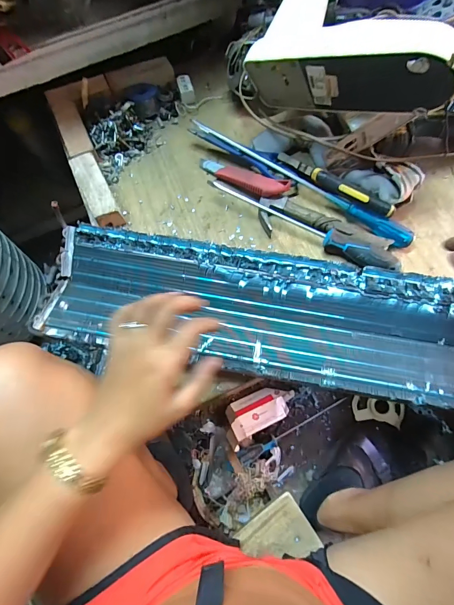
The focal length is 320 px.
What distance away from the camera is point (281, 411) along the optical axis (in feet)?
2.26

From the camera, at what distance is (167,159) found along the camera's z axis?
54.9 cm

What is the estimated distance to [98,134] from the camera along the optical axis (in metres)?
0.53

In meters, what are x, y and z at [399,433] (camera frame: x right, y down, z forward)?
(0.358, 0.272, 0.666)

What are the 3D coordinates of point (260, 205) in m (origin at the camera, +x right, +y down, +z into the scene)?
(0.051, -0.146, 0.484)

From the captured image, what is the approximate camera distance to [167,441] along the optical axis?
0.64m

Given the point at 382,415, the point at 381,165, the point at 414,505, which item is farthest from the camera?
the point at 382,415

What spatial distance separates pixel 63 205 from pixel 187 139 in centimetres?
41.0

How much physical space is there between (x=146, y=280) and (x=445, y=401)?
0.40 metres

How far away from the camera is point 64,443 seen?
264mm

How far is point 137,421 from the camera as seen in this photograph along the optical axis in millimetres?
264

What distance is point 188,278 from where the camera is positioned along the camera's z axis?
1.414 ft

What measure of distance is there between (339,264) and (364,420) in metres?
0.43

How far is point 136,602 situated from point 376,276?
0.46 metres

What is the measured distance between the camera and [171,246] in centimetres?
43.5

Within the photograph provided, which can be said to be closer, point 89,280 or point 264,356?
point 264,356

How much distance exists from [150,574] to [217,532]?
0.32m

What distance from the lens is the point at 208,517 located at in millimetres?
634

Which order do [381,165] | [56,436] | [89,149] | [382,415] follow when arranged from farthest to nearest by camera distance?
[382,415]
[89,149]
[381,165]
[56,436]

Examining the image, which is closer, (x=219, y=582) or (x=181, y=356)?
(x=181, y=356)

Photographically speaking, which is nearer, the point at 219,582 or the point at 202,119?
the point at 219,582

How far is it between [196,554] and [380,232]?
1.640ft

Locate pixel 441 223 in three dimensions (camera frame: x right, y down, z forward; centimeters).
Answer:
(33.3, -12.2, 49.6)
